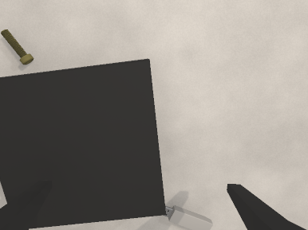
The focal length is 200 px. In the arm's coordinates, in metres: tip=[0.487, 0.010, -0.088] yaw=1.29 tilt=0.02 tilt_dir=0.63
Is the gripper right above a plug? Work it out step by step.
Plug: pixel (188, 219)
Spot straight below the gripper: (138, 178)
Gap right in the image ≈ 0.039 m
Gap up in the image ≈ -0.047 m
Image right, in the arm's axes = (cos(yaw), sin(yaw)) = (cos(1.29), sin(1.29)) = (0.277, 0.961)
Image up, in the arm's axes = (-sin(yaw), cos(yaw)) = (-0.961, 0.277)
Move = gap right × image right + gap up × image up = 0.039 × (0.277, 0.961) + (-0.047) × (-0.961, 0.277) = (0.056, 0.024) m
Goal = tip + move = (0.487, 0.010) + (0.056, 0.024) = (0.543, 0.034) m
Distance to move = √(0.056² + 0.024²) = 0.061 m
Lined up (within 0.02 m)? 0.061 ≥ 0.02, so no
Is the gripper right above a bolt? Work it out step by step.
Bolt: pixel (17, 48)
Spot straight below the gripper: (138, 178)
Gap right in the image ≈ -0.076 m
Gap up in the image ≈ 0.080 m
Image right, in the arm's axes = (cos(yaw), sin(yaw)) = (cos(1.29), sin(1.29)) = (0.277, 0.961)
Image up, in the arm's axes = (-sin(yaw), cos(yaw)) = (-0.961, 0.277)
Move = gap right × image right + gap up × image up = -0.076 × (0.277, 0.961) + 0.080 × (-0.961, 0.277) = (-0.098, -0.051) m
Goal = tip + move = (0.487, 0.010) + (-0.098, -0.051) = (0.389, -0.041) m
Distance to move = √((-0.098)² + (-0.051)²) = 0.110 m
Lined up (within 0.02 m)? 0.110 ≥ 0.02, so no
